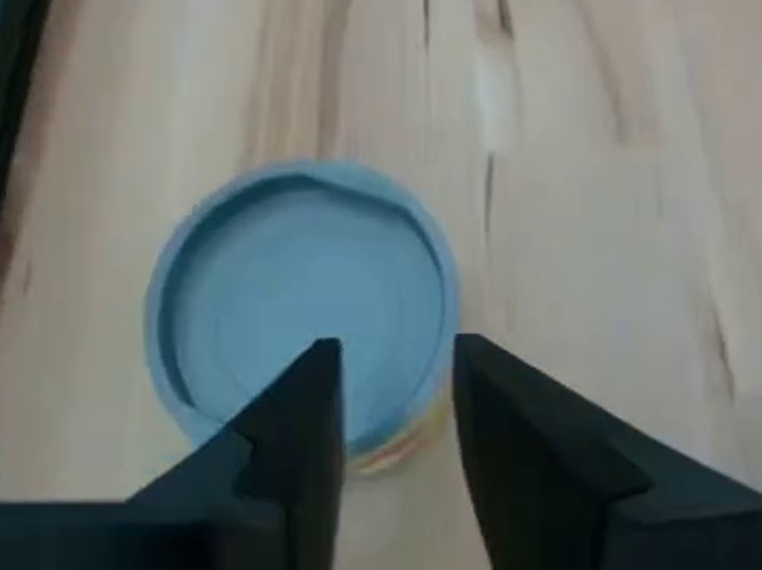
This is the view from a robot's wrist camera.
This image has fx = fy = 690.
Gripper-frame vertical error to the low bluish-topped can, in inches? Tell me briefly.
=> A correction of 0.2 inches up.
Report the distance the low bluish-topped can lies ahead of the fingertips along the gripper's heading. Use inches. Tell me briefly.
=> 1.3 inches or so.
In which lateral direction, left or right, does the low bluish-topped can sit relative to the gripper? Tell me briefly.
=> Left, no doubt.
